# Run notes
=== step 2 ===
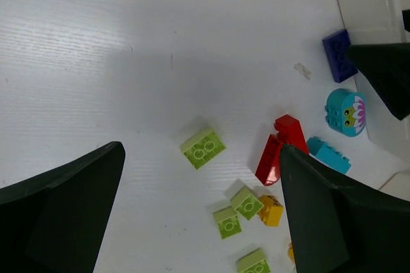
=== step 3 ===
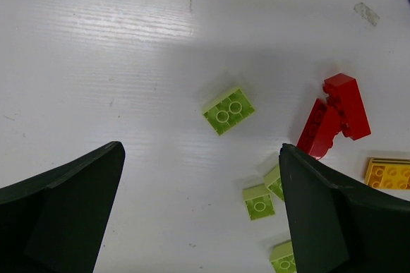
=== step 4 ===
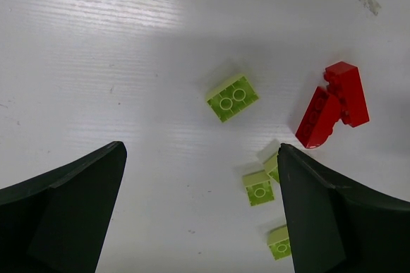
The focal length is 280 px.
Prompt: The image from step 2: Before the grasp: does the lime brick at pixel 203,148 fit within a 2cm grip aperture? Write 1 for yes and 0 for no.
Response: 0

